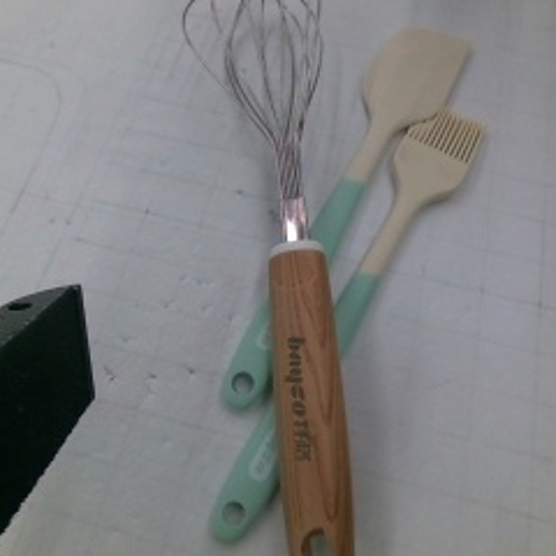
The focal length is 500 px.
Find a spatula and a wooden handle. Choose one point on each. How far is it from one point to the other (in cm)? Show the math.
Spatula: pixel (415, 68), depth ≈ 24.6 cm
Wooden handle: pixel (311, 434), depth ≈ 15.8 cm
Difference across the image ≈ 16.2 cm
Depth difference = 24.6 − 15.8 = 8.8 cm
Total distance = √(difference across the image² + depth difference²) = √(16.2² + 8.8²) = 18.4 cm
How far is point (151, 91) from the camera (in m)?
0.24
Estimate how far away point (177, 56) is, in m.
0.25
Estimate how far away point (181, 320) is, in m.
0.20
